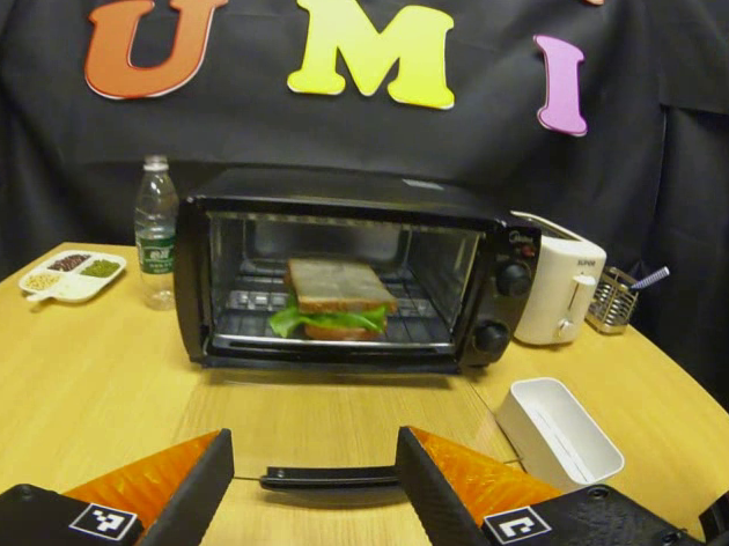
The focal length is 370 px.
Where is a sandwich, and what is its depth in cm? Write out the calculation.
Position in the image: (340, 301)
Edges: (289, 298), (396, 301)
Apparent span = sqrt((396 - 289)^2 + (301 - 298)^2) = 107 px
Physical span: about 10.4 cm
Distance = focal length * physical span / apparent span = 370 * 10.4 / 107 = 36.0 cm
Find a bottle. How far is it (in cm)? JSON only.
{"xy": [155, 216], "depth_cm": 40.6}
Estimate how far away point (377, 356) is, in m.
0.35
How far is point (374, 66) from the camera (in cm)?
60.4
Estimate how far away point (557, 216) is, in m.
0.72
